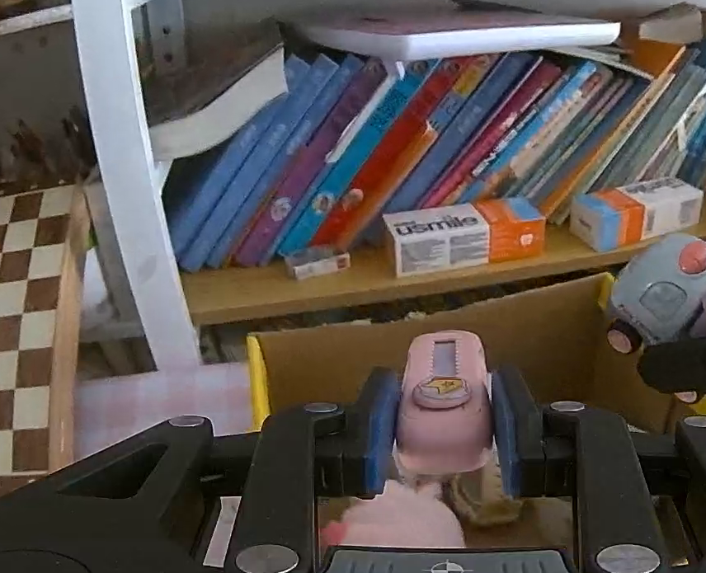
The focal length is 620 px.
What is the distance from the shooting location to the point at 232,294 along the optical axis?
21.65 inches

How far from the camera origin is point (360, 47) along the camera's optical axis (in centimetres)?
43.0

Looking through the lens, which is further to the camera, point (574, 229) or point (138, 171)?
point (574, 229)

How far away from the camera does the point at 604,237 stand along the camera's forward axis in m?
0.56

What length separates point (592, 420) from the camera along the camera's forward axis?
93mm

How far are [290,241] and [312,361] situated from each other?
8.82 inches

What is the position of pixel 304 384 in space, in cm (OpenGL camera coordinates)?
(-3.1, -6.1, -38.3)

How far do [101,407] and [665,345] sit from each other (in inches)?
17.60

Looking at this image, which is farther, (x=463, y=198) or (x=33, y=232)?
(x=463, y=198)

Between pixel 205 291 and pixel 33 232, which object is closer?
pixel 33 232

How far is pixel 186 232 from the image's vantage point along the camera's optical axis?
22.19 inches

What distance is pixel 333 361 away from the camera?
1.242 ft

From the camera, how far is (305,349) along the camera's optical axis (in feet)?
1.22

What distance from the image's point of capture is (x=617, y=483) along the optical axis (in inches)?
2.91

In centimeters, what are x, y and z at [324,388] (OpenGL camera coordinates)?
(-1.9, -6.5, -38.7)

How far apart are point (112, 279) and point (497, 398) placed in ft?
1.70

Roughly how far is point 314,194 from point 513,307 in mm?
247
